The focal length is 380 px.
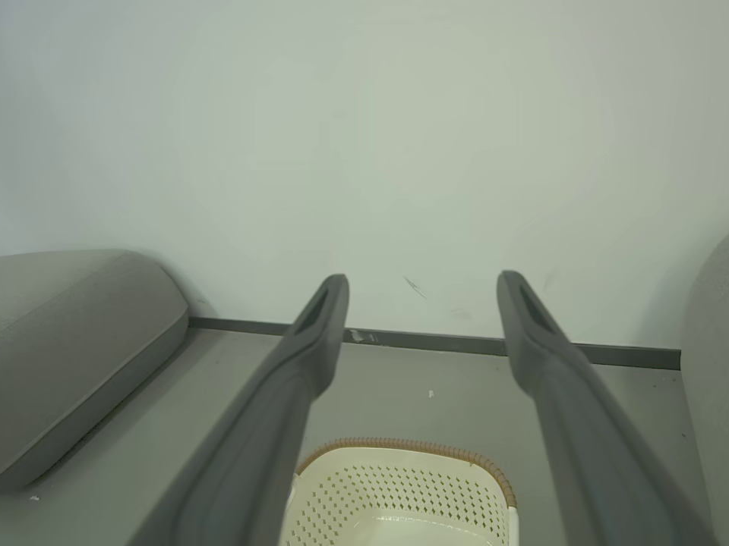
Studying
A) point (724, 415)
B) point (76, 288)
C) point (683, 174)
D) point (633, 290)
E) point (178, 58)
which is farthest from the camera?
point (76, 288)

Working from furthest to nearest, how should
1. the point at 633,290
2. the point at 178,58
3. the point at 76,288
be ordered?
the point at 76,288 > the point at 178,58 > the point at 633,290

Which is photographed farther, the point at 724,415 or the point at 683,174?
the point at 683,174

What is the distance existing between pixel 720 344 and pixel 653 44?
1.018 ft

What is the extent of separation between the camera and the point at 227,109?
666mm

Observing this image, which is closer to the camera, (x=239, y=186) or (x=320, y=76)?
(x=320, y=76)

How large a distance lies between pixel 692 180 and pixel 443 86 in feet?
1.06

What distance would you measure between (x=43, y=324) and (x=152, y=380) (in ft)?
0.99

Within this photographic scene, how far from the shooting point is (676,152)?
1.265 ft

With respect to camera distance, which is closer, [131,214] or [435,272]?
[435,272]

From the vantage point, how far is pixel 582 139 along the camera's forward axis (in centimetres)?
42.7

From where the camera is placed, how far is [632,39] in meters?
0.35

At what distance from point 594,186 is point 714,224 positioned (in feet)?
0.49

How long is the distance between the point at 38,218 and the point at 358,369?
1.21m

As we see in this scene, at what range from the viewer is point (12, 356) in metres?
0.75

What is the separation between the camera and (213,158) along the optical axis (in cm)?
75.9

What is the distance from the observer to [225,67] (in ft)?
2.02

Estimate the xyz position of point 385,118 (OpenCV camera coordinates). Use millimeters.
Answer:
(34, -224, 539)

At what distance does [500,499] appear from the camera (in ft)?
1.29

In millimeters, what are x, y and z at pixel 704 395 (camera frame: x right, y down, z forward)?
(345, 125, 336)

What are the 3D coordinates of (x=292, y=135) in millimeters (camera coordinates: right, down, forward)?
(-114, -230, 635)

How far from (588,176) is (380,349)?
57.9 cm

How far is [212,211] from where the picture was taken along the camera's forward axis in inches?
33.96
